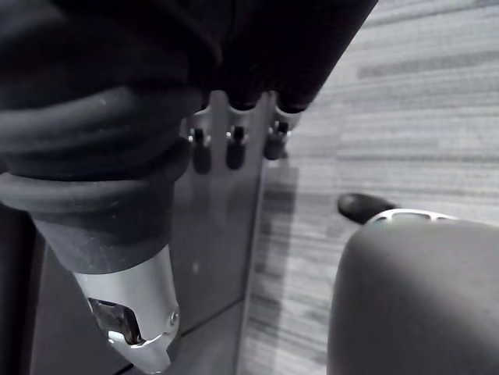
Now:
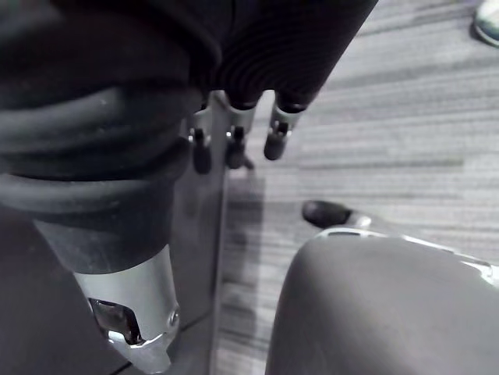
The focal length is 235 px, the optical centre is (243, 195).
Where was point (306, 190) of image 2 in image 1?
[343, 182]
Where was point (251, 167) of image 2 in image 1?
[285, 156]
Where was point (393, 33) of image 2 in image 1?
[451, 16]
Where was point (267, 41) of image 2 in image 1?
on the gripper
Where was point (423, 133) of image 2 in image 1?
[480, 125]
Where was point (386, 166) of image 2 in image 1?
[435, 159]
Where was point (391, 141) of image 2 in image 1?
[444, 133]
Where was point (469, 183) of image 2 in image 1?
out of view
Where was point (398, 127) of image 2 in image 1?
[453, 118]
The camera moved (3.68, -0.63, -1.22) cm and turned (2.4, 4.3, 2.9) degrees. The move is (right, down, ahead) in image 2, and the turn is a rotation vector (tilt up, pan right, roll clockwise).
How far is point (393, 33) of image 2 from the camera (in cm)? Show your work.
Match in image 1: (451, 16)
Lens distortion: too large to triangulate
Estimated depth ≈ 57.3 cm
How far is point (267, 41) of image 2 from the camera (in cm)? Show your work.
Match in image 1: it moves with the camera, so can't triangulate
Estimated depth ≈ 7.2 cm
